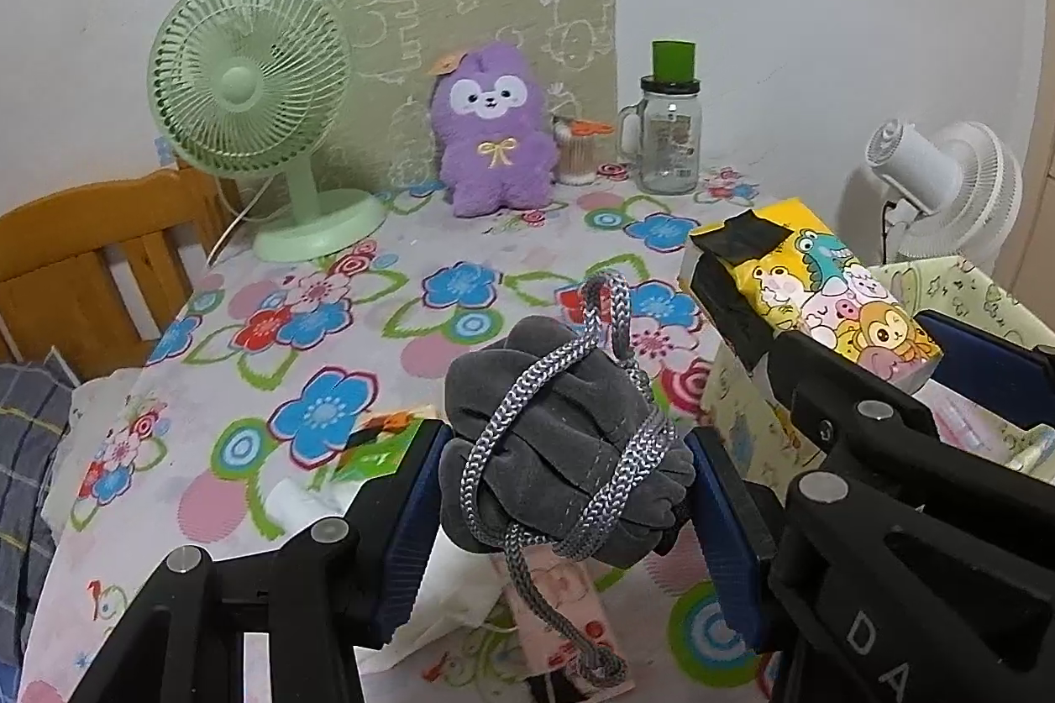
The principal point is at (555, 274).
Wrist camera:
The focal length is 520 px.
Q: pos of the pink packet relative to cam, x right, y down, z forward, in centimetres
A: 0.1, 13.4, 22.0
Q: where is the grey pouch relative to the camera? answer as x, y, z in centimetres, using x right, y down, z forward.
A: 0.0, 2.9, 10.1
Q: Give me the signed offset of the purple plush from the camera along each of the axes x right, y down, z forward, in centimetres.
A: -7.3, -16.6, 57.1
